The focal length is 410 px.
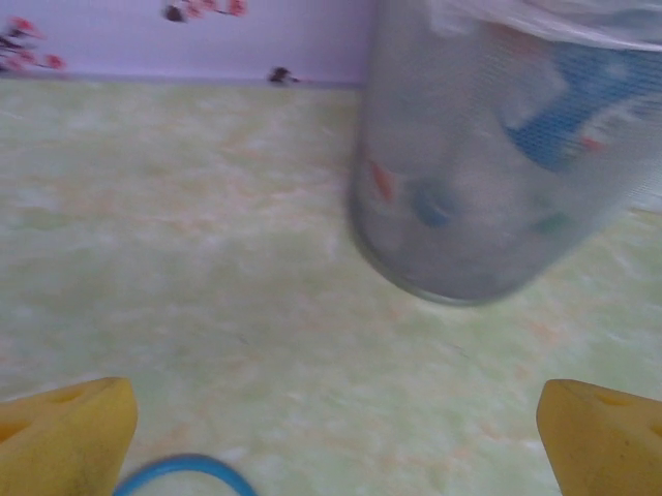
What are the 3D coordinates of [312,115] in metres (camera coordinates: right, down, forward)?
(-0.023, -0.165, 0.507)

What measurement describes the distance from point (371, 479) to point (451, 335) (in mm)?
138

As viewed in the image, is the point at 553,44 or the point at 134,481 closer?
the point at 553,44

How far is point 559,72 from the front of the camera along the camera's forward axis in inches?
7.09

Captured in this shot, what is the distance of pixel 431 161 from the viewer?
0.253m

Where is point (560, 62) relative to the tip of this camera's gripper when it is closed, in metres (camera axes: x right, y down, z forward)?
(0.100, -0.112, 0.083)

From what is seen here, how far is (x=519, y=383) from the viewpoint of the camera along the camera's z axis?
0.342 m

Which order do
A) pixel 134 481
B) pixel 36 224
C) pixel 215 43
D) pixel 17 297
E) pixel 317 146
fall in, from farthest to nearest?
pixel 215 43
pixel 317 146
pixel 36 224
pixel 17 297
pixel 134 481

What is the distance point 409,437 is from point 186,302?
0.213 m

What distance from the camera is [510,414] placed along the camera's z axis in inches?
12.88

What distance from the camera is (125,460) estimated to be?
0.917 feet

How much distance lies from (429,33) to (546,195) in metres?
0.115

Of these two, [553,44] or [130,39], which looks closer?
[553,44]

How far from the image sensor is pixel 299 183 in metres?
0.440

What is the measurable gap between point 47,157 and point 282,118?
0.847ft

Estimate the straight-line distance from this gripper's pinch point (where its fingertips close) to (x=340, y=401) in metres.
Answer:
0.241

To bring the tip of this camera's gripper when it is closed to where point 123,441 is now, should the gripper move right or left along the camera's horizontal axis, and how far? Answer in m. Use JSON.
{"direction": "left", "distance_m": 0.047}

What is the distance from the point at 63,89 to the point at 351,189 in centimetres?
36.8

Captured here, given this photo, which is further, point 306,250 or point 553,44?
point 306,250

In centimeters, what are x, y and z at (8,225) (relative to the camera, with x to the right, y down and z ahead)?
(-29.7, -2.0, 37.1)

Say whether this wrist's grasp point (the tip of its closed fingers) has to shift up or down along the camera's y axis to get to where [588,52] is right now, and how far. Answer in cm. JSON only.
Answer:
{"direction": "up", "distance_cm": 11.3}

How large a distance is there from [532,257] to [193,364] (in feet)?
0.912

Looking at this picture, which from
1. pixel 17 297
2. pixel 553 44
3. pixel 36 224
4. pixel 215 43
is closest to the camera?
pixel 553 44

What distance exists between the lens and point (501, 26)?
0.182 meters

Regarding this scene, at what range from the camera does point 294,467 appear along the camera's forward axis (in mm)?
289

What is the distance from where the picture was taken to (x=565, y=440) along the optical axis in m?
0.086

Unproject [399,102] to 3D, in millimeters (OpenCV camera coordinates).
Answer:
(42, -90, 251)
